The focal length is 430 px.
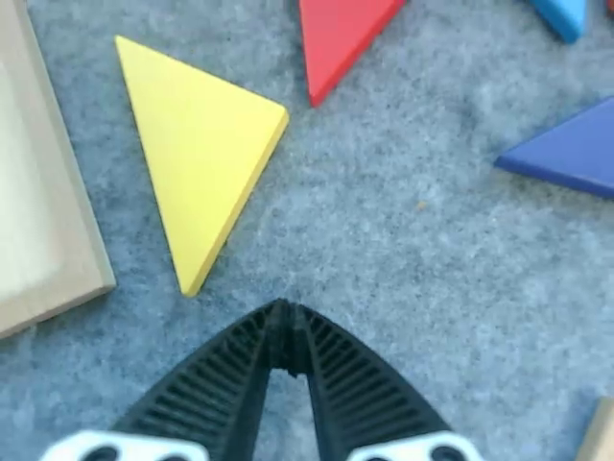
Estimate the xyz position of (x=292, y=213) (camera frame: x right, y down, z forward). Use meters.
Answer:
(-0.009, -0.006, 0.146)

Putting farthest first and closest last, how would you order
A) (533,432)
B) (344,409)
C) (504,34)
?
(504,34), (533,432), (344,409)

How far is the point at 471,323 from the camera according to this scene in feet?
0.446

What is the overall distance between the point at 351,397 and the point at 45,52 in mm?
169

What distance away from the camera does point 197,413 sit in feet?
0.272

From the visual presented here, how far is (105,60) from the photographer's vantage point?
163 millimetres

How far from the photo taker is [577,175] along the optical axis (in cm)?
13.1

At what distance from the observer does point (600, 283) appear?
13.5 centimetres

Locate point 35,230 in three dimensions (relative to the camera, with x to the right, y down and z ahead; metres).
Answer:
(-0.098, 0.000, 0.151)

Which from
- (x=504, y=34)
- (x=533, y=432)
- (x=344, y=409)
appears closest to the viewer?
(x=344, y=409)

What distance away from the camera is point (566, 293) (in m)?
0.135

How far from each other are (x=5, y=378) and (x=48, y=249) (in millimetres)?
45

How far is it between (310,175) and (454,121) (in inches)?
2.05

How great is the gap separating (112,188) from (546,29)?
16.1cm

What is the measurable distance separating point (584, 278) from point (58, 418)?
17.4 cm

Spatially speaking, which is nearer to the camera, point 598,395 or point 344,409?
point 344,409

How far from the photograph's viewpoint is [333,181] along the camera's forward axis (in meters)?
0.147

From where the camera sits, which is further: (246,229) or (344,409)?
(246,229)

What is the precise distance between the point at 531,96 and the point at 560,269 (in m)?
0.058

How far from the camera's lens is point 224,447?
7.7 centimetres

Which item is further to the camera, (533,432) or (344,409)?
(533,432)

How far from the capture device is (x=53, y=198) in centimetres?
14.6

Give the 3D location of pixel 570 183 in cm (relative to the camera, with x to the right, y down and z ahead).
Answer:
(7.8, -1.5, 13.5)
